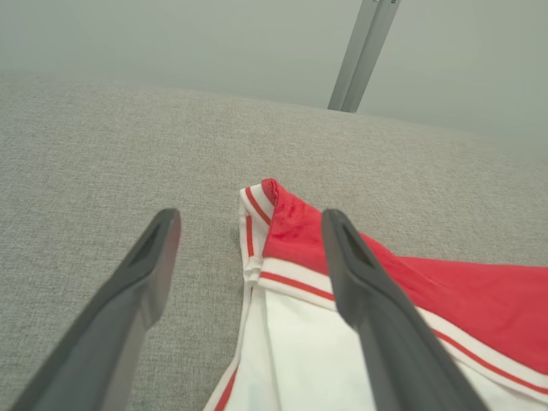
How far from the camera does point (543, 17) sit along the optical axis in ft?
2.170

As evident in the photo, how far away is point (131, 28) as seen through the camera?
597 millimetres

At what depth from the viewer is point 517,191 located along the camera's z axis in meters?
0.367

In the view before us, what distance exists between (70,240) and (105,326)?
15.6 centimetres

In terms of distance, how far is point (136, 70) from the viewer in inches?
25.40

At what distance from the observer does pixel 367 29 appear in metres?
0.650

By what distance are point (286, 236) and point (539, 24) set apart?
746mm

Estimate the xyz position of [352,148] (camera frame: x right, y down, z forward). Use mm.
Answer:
(78, -57, 359)

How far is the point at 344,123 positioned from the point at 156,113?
0.685 ft

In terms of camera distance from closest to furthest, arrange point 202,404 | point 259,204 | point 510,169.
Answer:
point 202,404
point 259,204
point 510,169

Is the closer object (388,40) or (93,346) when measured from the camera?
(93,346)

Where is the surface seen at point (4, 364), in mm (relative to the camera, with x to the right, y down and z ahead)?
(-121, 72, 144)

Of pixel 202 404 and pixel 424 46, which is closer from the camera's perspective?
pixel 202 404

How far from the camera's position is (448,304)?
0.225 meters

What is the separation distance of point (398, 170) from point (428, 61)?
47.1 cm

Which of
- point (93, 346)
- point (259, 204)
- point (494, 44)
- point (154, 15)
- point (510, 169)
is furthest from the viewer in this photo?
point (494, 44)

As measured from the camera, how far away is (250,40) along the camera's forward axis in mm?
642

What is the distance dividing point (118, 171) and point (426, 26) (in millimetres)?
638

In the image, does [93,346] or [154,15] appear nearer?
[93,346]

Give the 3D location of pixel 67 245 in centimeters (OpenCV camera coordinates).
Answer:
(-12.1, 2.3, 19.4)

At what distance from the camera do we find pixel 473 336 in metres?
0.213

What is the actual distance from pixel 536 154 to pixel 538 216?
0.176 m

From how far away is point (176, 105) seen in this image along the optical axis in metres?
0.355
